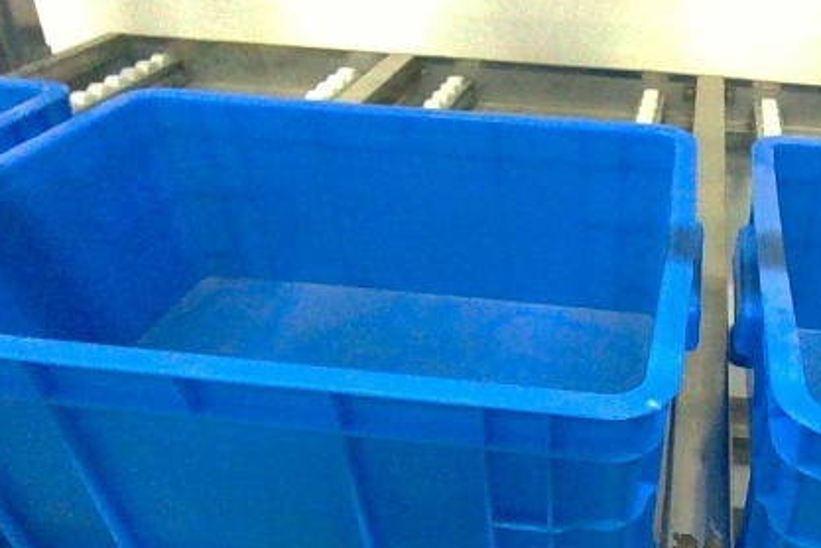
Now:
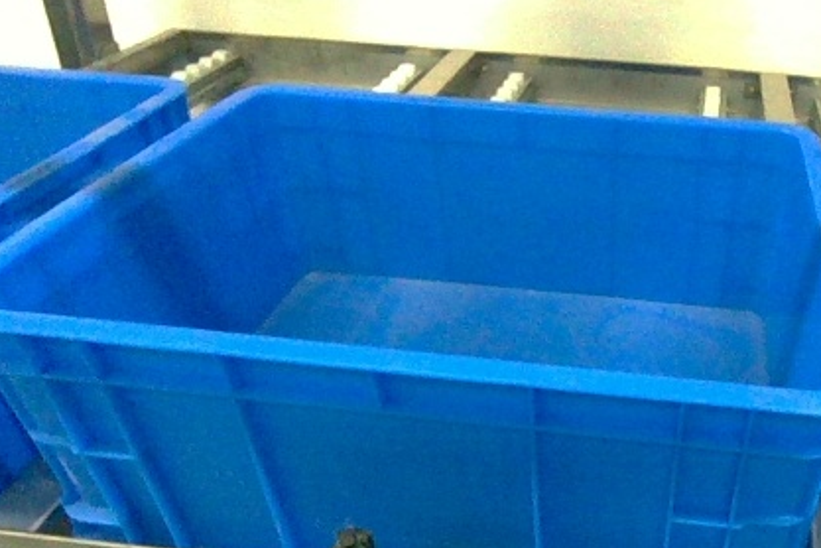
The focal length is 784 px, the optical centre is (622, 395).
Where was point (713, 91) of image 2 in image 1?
[651, 94]
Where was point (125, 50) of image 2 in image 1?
[57, 54]
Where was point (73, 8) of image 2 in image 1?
[1, 11]
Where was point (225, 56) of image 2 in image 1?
[163, 60]
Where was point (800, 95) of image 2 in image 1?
[739, 98]
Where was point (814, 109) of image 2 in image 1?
[752, 111]
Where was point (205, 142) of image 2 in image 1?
[72, 146]
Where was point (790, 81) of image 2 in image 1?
[728, 84]
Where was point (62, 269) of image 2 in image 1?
out of view
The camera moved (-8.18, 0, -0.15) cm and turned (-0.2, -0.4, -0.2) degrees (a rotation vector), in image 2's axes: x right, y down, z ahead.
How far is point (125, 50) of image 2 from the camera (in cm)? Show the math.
Same point in image 1: (57, 54)
Lens distortion: small
With the camera's turn undone = (57, 54) rotated by (0.2, 0.4, 0.2) degrees = (66, 50)
Shift in x = 66 - 125 = -59 px
Pixels from centre = 66 - 622 = -556 px
Depth = (focal length × move right - pixels from centre × move ahead) / shift = (784 × (-8.18) - (-556) × (-0.15)) / (-59) = (-6413.12 - 83.4) / (-59) = -6496.52 / (-59) = 110.1 cm
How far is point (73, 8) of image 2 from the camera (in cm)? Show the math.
Same point in image 1: (1, 11)
Lens distortion: small
With the camera's turn undone = (1, 11) rotated by (0.2, 0.4, 0.2) degrees = (10, 8)
Shift in x = 10 - 73 = -63 px
Pixels from centre = 10 - 622 = -612 px
Depth = (focal length × move right - pixels from centre × move ahead) / shift = (784 × (-8.18) - (-612) × (-0.15)) / (-63) = (-6413.12 - 91.8) / (-63) = -6504.92 / (-63) = 103.3 cm
